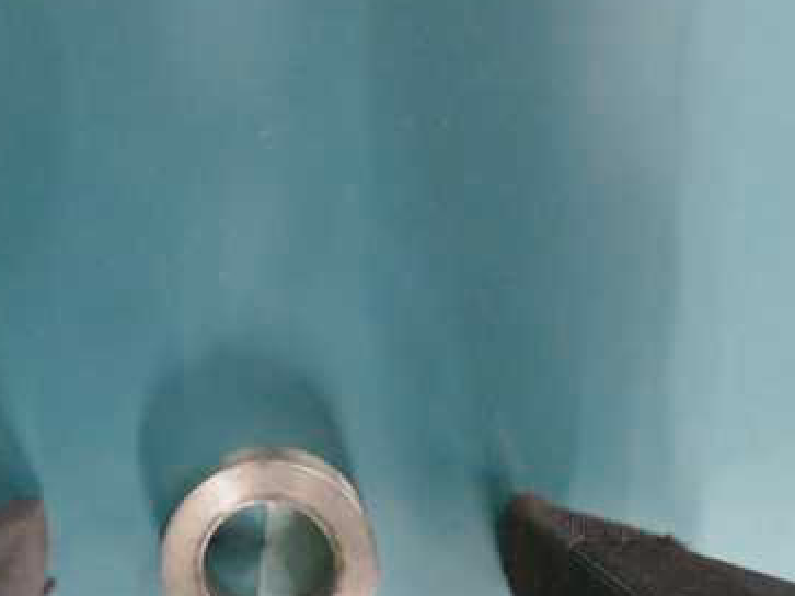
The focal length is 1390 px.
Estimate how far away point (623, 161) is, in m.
0.157
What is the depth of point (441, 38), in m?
0.155
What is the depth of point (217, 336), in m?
0.159
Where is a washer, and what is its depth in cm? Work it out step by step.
Location: (272, 476)
Endpoints: (163, 559), (375, 559)
Span in the image = 375 - 163 = 212 px
Physical span ≈ 2.3 cm
Distance from the camera = focal length × physical span / span in the image = 1390 × 2.3 / 212 = 15.1 cm
